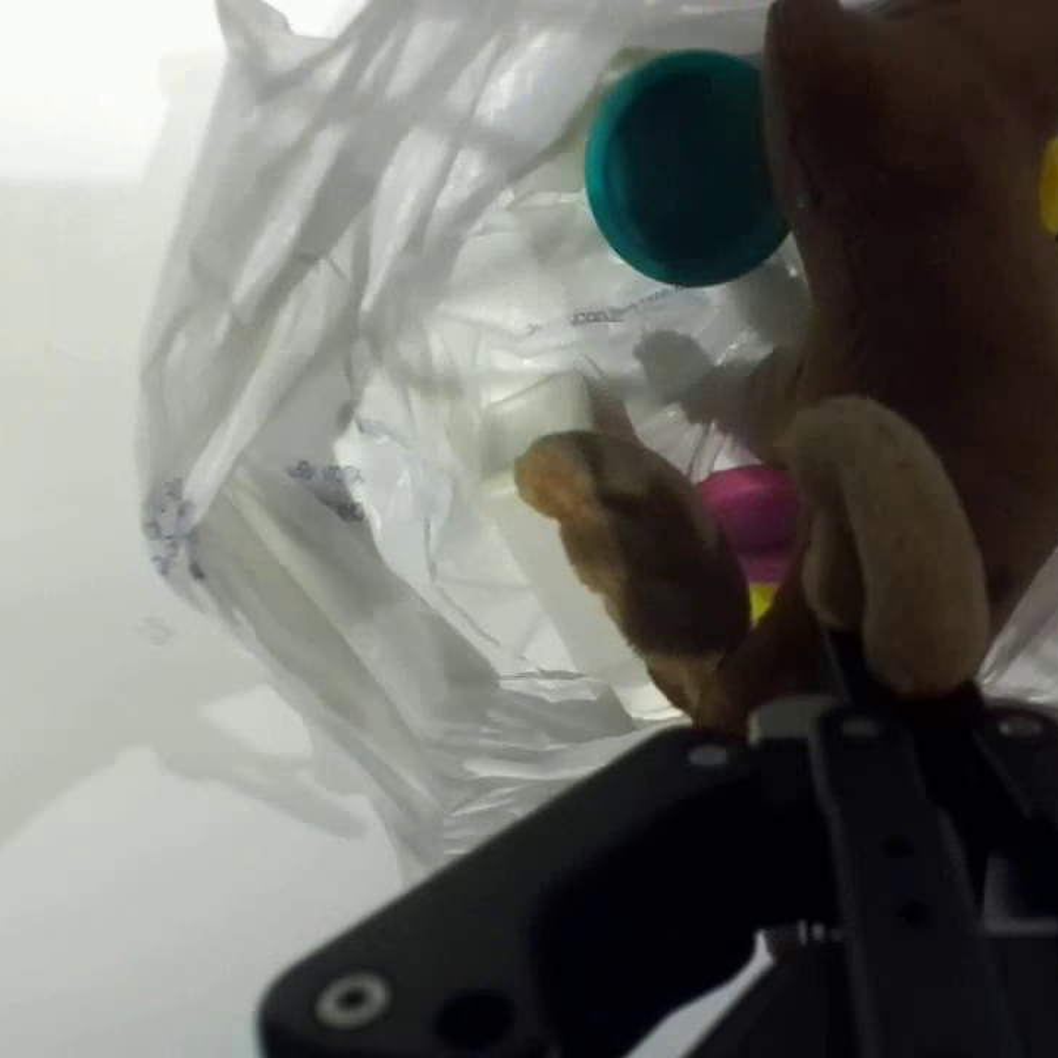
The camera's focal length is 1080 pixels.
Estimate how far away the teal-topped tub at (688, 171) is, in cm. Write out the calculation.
Actual size ≈ 4.9 cm
Opposite edges: (658, 55), (701, 287)
Size in the image = √((701 - 658)² + (287 - 55)²) = 236 px
Depth = focal length · actual size / size in the image = 1080 · 4.9 / 236 = 22.4 cm
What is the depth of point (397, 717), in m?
0.308
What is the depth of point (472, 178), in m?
0.275
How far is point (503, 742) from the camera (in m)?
0.328
